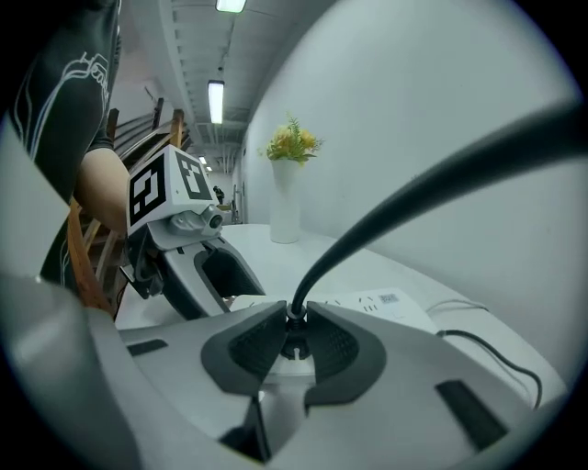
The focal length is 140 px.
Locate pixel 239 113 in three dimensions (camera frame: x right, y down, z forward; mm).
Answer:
(-1171, -2540, 2233)

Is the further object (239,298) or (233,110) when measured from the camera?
(233,110)

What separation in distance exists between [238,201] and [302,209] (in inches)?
132.75

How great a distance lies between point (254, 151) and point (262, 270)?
2156 mm

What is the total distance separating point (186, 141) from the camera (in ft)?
8.71

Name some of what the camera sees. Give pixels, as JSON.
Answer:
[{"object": "plug", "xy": [294, 341]}]

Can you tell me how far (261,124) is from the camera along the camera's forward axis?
1.48 metres

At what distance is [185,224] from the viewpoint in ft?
0.36

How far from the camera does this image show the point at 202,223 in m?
0.13

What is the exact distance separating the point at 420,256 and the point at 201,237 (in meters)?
0.43

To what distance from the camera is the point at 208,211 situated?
13.8 cm

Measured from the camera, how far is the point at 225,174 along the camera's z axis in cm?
384.0

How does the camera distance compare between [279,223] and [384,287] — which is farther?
[279,223]

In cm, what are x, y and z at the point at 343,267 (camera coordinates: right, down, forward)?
(10.7, 7.4, 29.8)

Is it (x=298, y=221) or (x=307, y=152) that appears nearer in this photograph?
(x=307, y=152)

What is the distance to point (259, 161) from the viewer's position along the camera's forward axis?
5.282 ft

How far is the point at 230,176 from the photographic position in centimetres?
387.1

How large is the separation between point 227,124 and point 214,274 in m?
3.66
